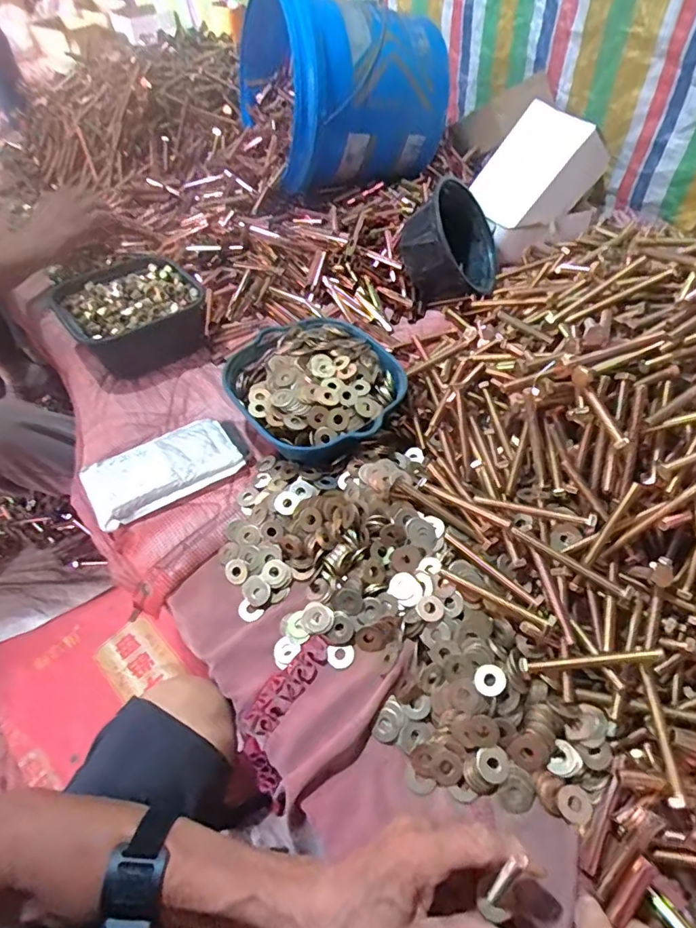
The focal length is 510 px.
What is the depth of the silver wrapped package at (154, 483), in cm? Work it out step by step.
Endpoints: (90, 506), (242, 437)
Real size ~ 18.9 cm
Size in the image = sqrt((242 - 90)**2 + (506 - 437)**2) = 167 px
Depth = focal length * real size / size in the image = 510 * 18.9 / 167 = 57.7 cm
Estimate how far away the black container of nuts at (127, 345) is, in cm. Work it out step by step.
Endpoints: (74, 339), (202, 288)
Real size ~ 18.6 cm
Size in the image = sqrt((202 - 74)**2 + (339 - 288)**2) = 138 px
Depth = focal length * real size / size in the image = 510 * 18.6 / 138 = 68.7 cm
